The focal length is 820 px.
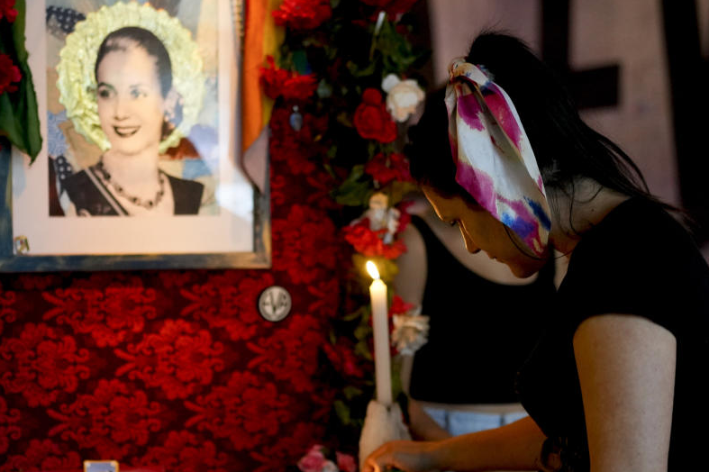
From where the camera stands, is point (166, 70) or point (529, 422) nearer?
point (529, 422)

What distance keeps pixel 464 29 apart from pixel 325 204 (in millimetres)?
1094

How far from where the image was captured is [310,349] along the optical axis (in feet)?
7.03

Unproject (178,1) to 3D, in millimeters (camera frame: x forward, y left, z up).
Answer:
(2008, 432, 577)

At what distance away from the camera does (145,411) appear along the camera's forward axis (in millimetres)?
2028

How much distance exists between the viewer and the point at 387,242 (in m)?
2.08

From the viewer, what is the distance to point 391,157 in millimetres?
2075

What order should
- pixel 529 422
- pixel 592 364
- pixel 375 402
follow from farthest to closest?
pixel 375 402
pixel 529 422
pixel 592 364

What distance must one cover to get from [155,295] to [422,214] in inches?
29.2

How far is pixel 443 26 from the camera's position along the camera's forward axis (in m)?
2.87

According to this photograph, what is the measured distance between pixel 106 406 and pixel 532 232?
1270mm

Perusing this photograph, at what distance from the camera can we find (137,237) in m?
1.98

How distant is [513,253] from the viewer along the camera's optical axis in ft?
4.14

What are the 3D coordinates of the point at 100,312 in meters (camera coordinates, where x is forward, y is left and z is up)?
(2.00, 0.62, -0.19)

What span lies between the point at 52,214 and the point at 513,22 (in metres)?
1.79

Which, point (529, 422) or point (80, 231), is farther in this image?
point (80, 231)

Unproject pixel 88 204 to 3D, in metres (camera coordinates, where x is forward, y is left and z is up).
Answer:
(1.95, 0.63, 0.07)

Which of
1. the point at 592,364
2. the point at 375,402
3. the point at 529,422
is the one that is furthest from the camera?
the point at 375,402

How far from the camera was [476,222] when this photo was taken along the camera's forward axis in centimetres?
127

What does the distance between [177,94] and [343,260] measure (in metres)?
0.60

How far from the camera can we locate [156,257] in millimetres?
1990

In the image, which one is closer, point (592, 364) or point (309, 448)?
point (592, 364)

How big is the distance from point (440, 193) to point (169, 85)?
99 centimetres
